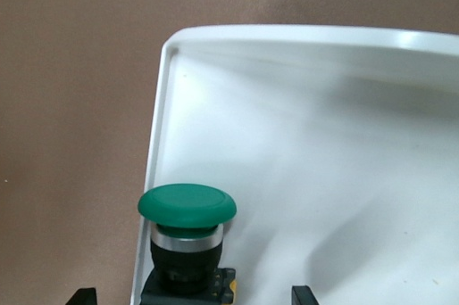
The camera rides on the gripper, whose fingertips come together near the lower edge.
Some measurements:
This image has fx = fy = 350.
Question: What's the fingertip-to-target distance if the target is the green-capped button at x=187, y=221? No need to be exact.
Answer: 2 inches

